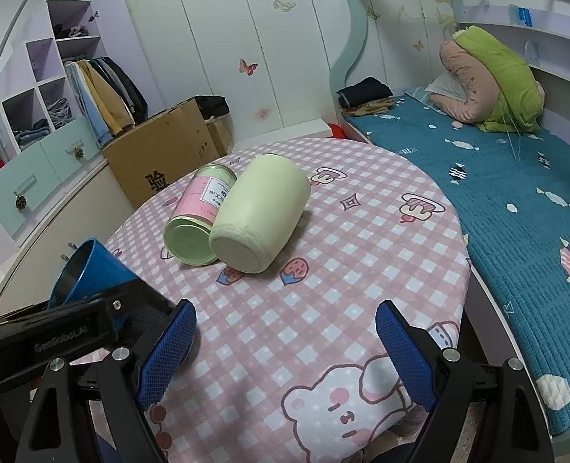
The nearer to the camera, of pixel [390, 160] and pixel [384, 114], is pixel [390, 160].
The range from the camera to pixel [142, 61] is 1185 millimeters.
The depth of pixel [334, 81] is 1450 millimeters.
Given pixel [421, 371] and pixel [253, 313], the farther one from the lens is pixel [253, 313].
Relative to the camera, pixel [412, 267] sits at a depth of 196 millimeters.
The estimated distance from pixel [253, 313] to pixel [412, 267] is 142 millimeters.
